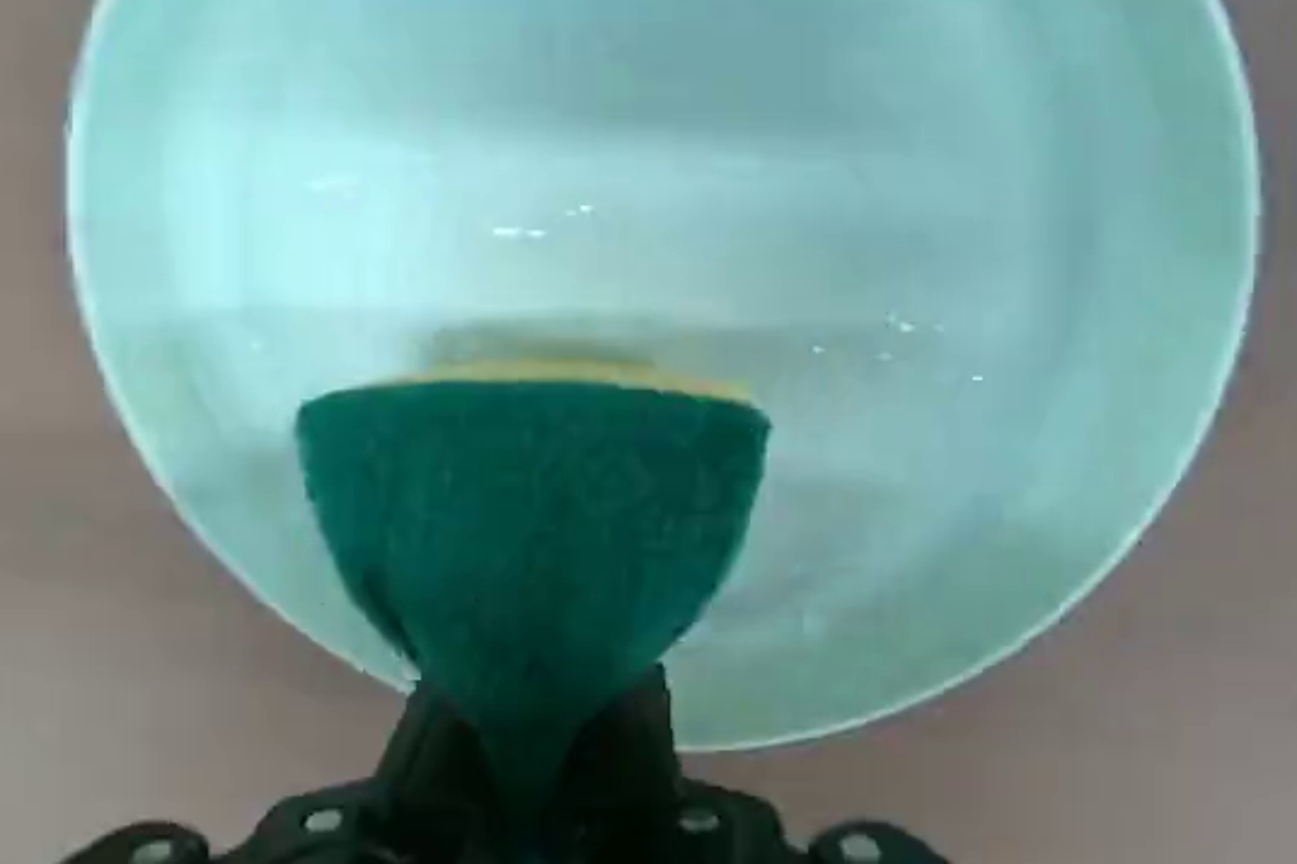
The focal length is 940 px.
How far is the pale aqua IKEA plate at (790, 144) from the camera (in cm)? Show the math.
Physical size ≈ 18.3 cm
Edge pixels: (78, 289), (1252, 289)
Size in the image = 1252 - 78 = 1174 px
Distance from the camera = focal length * physical size / size in the image = 940 * 18.3 / 1174 = 14.7 cm
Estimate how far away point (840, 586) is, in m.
0.190
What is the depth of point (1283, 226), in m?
0.150
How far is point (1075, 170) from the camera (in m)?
0.144
